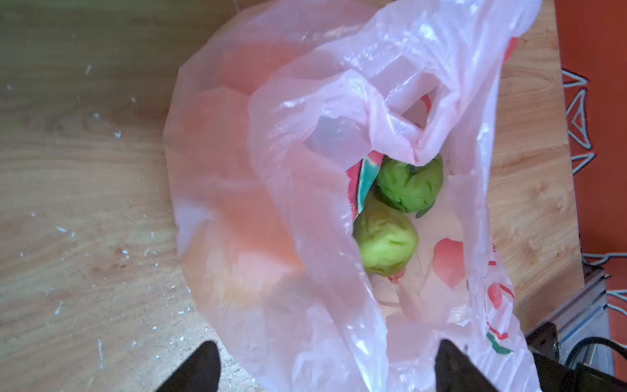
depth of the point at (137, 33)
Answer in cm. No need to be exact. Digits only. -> 23
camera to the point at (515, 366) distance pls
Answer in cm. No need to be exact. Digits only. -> 20
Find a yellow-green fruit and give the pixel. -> (386, 237)
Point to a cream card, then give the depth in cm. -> not in view
